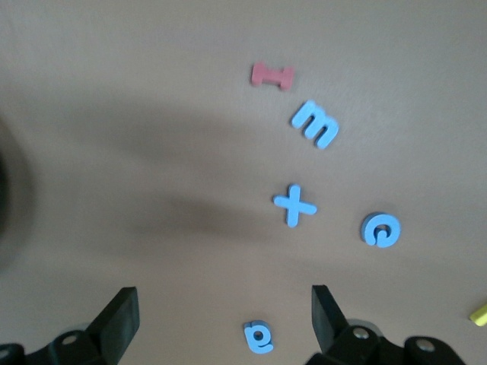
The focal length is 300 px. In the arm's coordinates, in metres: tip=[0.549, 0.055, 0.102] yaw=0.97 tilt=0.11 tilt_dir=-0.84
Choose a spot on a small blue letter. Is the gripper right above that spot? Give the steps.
Small blue letter: pixel (257, 332)
Spot straight below the gripper: (234, 224)
Error right in the image ≈ 0.020 m
Error up in the image ≈ -0.114 m
Image right, in the arm's axes = (cos(yaw), sin(yaw)) = (cos(0.97), sin(0.97)) = (0.565, 0.825)
Image up, in the arm's axes = (-sin(yaw), cos(yaw)) = (-0.825, 0.565)
Move = error right · image right + error up · image up = 0.020 · (0.565, 0.825) + (-0.114) · (-0.825, 0.565) = (0.105, -0.048) m
Goal = tip + move = (0.549, 0.055) + (0.105, -0.048) = (0.654, 0.007) m
Length of the move = √(0.105² + (-0.048)²) = 0.115 m
Lined up (within 0.02 m)? 0.115 ≥ 0.02, so no
